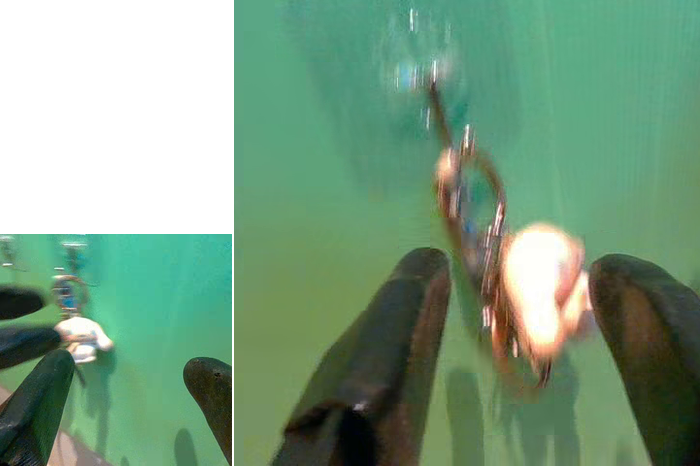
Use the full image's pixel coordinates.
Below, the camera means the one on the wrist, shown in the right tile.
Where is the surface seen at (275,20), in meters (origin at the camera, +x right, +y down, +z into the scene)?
(-0.045, -0.050, 0.096)

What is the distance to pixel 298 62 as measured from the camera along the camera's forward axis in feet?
0.33

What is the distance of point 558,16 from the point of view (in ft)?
0.33

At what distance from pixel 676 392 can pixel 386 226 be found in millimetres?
86

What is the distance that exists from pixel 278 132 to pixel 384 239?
0.131ft

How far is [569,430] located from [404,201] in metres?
0.14

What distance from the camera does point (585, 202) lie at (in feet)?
0.41

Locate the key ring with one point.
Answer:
[472, 208]

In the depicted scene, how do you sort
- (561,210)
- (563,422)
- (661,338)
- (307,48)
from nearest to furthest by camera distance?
(661,338)
(307,48)
(561,210)
(563,422)

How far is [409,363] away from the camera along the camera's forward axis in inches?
2.52

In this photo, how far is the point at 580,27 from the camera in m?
0.10

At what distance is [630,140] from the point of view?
121 millimetres

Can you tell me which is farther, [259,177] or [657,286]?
[259,177]

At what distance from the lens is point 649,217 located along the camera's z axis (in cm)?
13.3

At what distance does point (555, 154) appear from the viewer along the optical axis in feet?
0.39

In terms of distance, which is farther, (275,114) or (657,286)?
(275,114)

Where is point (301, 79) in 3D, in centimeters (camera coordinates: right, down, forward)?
(-4.2, -3.9, 10.3)

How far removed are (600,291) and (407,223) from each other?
2.32 inches
